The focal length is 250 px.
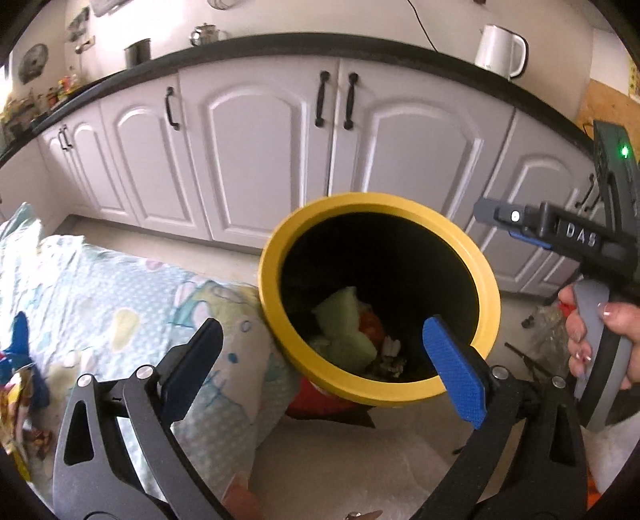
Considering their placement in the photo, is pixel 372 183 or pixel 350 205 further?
pixel 372 183

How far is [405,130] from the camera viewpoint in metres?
0.455

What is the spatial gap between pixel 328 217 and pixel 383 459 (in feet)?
0.946

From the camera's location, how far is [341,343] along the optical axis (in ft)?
1.241

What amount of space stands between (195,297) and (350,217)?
0.237 metres

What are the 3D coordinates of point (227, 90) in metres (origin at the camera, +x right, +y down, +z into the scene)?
(-0.212, -0.377, 0.444)

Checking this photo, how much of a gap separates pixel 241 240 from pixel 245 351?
2.324ft

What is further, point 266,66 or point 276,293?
point 266,66

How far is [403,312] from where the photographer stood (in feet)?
1.350

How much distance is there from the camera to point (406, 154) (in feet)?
1.625

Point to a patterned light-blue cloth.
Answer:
(100, 288)

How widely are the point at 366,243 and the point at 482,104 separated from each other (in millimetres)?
401

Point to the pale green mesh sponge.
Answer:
(344, 320)

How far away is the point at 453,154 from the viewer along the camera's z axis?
0.464 metres

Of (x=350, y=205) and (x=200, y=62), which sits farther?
(x=200, y=62)

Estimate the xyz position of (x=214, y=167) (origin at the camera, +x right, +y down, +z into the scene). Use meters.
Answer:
(-0.291, -0.241, 0.608)

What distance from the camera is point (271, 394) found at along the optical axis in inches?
6.29

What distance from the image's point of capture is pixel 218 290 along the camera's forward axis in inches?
7.07

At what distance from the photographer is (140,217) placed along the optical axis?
0.825 m
